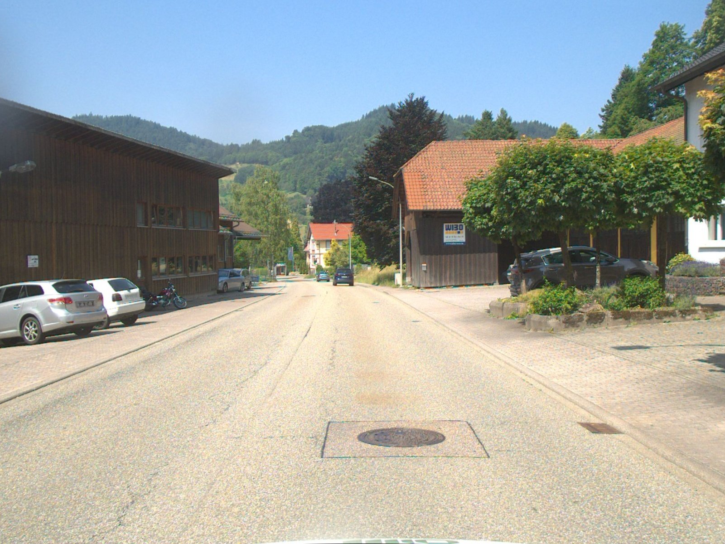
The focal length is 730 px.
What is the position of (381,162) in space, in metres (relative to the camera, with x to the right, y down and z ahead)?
(1.55, -8.39, 58.97)

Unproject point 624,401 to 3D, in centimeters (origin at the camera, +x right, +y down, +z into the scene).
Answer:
(296, 140, 829)

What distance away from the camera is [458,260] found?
44226 mm

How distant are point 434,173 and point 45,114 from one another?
25644 millimetres

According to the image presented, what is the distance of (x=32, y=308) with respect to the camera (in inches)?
700

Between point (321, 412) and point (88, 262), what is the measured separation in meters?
23.9

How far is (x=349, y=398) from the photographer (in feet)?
28.8

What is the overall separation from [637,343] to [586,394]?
14.3 ft

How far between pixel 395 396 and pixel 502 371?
2771 mm

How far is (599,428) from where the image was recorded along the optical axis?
282 inches

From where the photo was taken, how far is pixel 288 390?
926 centimetres

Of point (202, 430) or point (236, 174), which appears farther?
point (236, 174)

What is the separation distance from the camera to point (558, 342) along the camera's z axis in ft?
45.4

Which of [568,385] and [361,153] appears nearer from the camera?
[568,385]

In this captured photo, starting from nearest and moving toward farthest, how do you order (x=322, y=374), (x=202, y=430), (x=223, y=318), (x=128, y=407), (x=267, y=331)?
(x=202, y=430) < (x=128, y=407) < (x=322, y=374) < (x=267, y=331) < (x=223, y=318)

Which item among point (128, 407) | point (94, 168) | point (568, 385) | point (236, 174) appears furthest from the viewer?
point (236, 174)

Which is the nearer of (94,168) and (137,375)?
(137,375)

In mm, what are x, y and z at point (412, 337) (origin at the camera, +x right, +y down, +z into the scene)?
(1109, 1398, 16354)

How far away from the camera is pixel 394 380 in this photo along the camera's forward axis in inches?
396

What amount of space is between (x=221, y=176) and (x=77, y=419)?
3598 centimetres

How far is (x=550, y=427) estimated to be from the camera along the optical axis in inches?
283

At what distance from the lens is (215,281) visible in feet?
141

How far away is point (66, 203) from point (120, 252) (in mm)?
4481
